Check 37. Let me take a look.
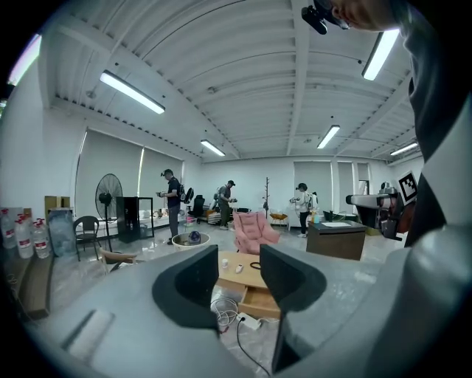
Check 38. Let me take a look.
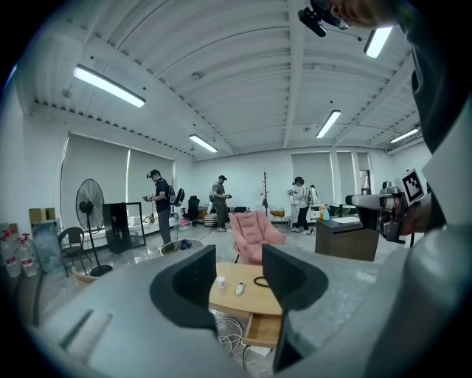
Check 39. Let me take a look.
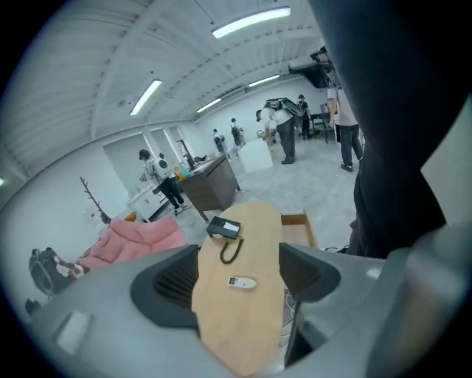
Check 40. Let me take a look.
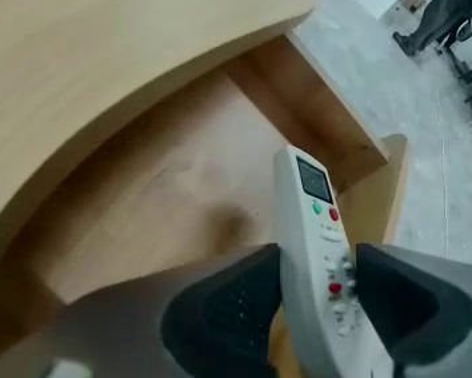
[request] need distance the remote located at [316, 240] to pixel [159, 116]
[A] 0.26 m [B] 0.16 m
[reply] B
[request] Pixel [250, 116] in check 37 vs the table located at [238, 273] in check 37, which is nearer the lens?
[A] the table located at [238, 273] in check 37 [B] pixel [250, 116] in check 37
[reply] A
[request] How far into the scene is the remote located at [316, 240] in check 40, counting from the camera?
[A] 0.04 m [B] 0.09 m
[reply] B
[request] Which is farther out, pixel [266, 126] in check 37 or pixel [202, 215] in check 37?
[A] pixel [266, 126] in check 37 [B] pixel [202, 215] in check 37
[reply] B
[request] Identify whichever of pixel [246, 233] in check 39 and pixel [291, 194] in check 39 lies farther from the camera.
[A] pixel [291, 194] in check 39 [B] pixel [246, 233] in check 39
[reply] A
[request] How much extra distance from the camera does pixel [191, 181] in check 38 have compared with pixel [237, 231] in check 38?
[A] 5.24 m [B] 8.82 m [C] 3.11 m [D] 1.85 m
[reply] C
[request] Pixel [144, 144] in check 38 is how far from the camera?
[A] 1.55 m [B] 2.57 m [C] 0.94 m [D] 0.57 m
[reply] B
